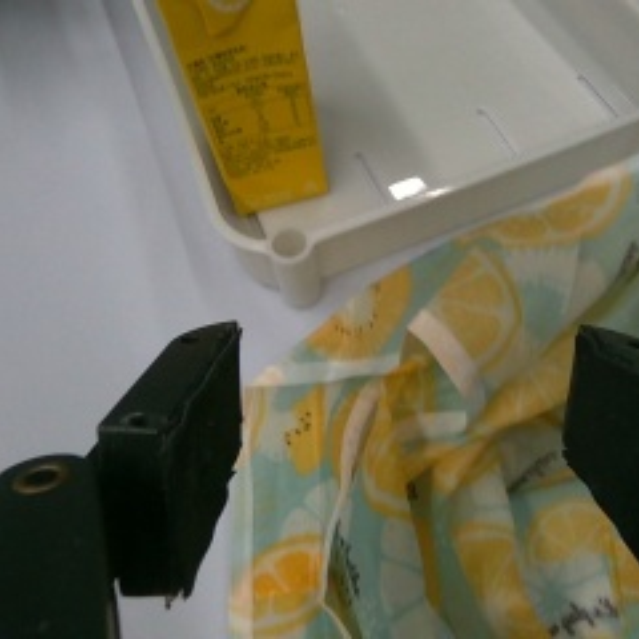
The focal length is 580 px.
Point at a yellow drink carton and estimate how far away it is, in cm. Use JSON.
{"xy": [238, 35], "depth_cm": 18.2}
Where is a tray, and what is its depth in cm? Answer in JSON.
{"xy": [488, 97], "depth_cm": 27.6}
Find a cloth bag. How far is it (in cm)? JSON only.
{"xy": [424, 528], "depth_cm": 15.0}
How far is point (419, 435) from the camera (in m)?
0.168
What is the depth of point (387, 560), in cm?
13.7
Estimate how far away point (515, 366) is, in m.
0.157
